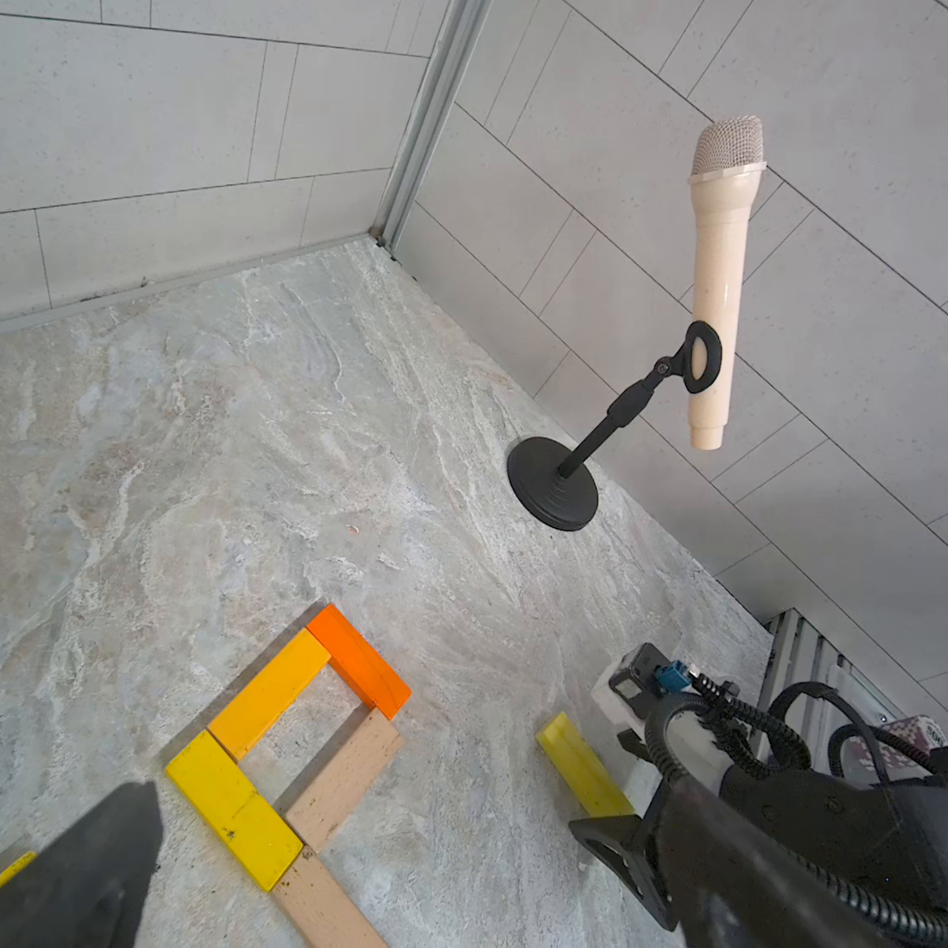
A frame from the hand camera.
Current distance from fingertips to the yellow block at pixel (x=219, y=788), in centimetres? Format: JSON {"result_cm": 27.1}
What lateral correction lines the TCP up with the cream microphone at pixel (x=729, y=149), in centimetres? Format: JSON Use signs: + is right. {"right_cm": 22.3}
How far should I advance the hand so its fingertips are level with the cream microphone at pixel (x=729, y=149), in centimetres? Format: JSON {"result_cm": 36.8}
In the gripper's own coordinates, how far up or down is the cream microphone at pixel (x=729, y=149) from its approach axis, in centimetres? Format: JSON Positive means up. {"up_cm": 12.4}
